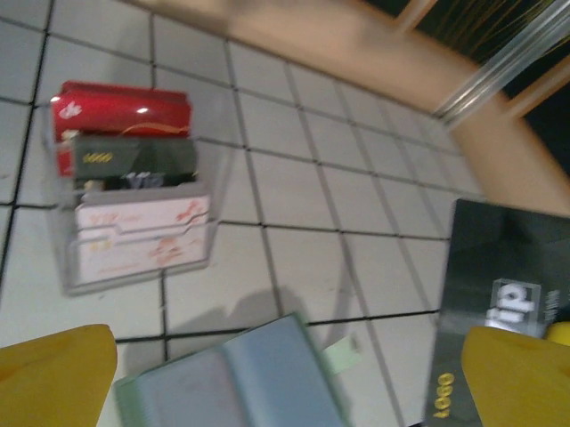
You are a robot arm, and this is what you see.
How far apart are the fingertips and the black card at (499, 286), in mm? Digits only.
87
